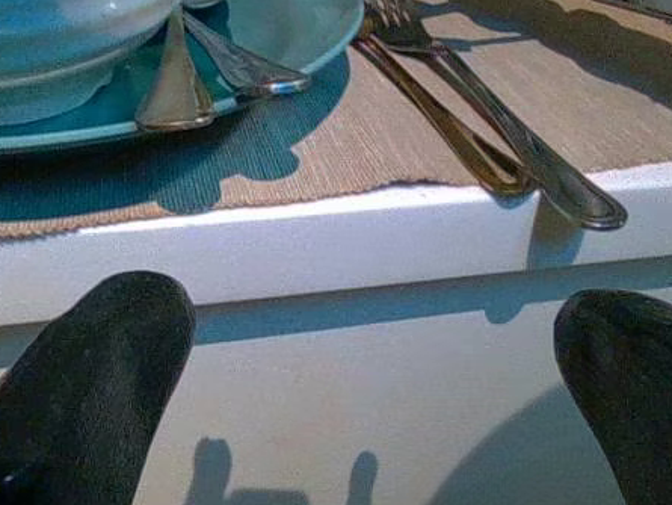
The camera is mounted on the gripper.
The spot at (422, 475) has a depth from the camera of 35.8 cm.
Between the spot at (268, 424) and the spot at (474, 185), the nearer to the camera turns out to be the spot at (474, 185).
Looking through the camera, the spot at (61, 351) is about 7.2 cm away.
